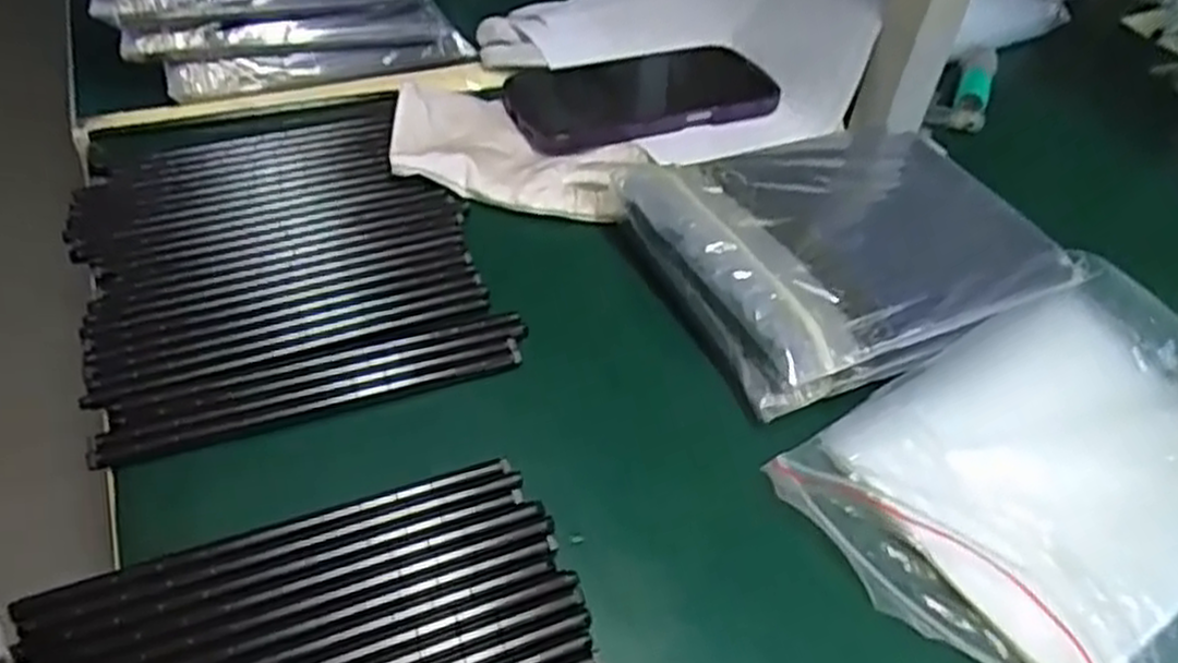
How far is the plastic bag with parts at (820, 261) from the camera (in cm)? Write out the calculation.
Opposite edges: (754, 413), (1061, 246)
Real span across the view ~ 17.7 cm
Apparent span = sqrt((1061 - 754)**2 + (413 - 246)**2) = 349 px
Focal length ~ 850 px
Distance = focal length * real span / apparent span = 850 * 17.7 / 349 = 43.1 cm
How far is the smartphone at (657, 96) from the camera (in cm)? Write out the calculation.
Opposite edges: (509, 117), (776, 83)
Real span across the view ~ 17.2 cm
Apparent span = sqrt((776 - 509)**2 + (117 - 83)**2) = 269 px
Distance = focal length * real span / apparent span = 850 * 17.2 / 269 = 54.3 cm
